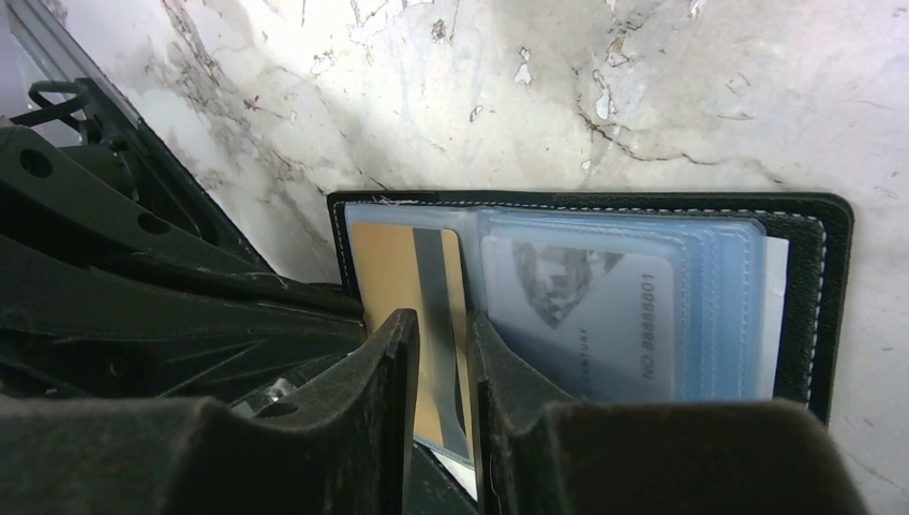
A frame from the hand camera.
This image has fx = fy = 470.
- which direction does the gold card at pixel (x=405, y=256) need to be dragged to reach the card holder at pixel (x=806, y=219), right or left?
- Right
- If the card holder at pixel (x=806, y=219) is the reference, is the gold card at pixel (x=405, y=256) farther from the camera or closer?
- Farther
